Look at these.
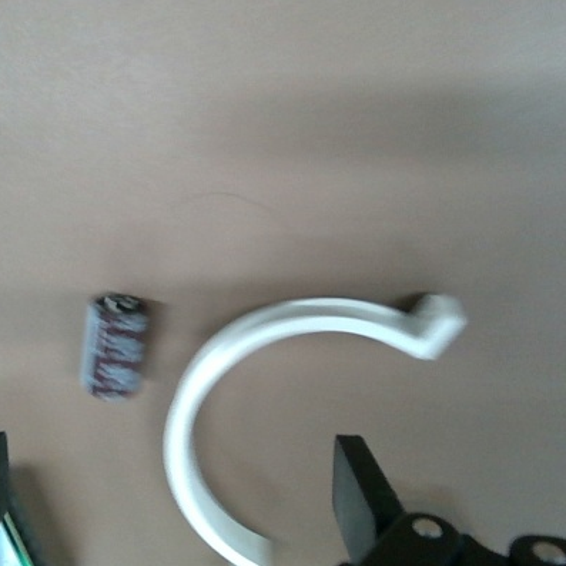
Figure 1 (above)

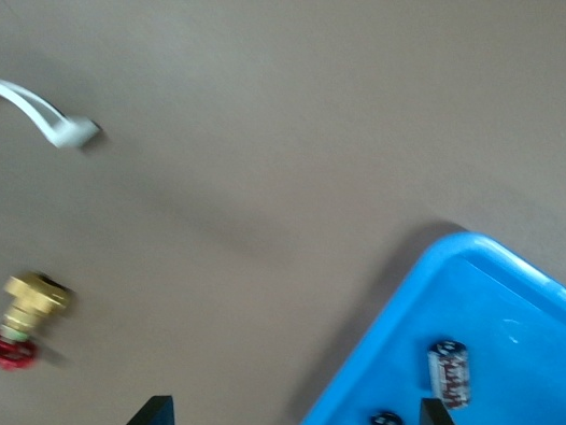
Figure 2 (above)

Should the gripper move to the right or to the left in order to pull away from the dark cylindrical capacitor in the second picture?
left

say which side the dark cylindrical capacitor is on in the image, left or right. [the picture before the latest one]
left

